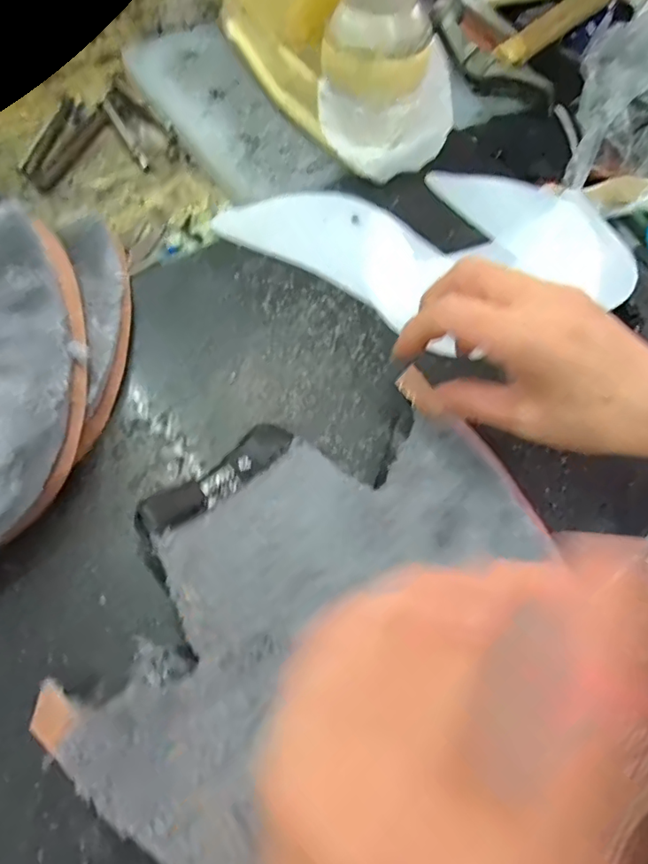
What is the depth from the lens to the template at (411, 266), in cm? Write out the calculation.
Edges: (223, 239), (588, 199)
True size across the view ≈ 24.7 cm
Apparent size = √((588 − 223)² + (239 − 199)²) = 367 px
Focal length ≈ 550 px
Depth = focal length × true size ÷ apparent size = 550 × 24.7 ÷ 367 = 37.0 cm
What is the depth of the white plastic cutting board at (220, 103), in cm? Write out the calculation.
Edges: (156, 38), (295, 193)
True size across the view ≈ 15.9 cm
Apparent size = √((295 − 156)² + (193 − 38)²) = 208 px
Depth = focal length × true size ÷ apparent size = 550 × 15.9 ÷ 208 = 42.0 cm
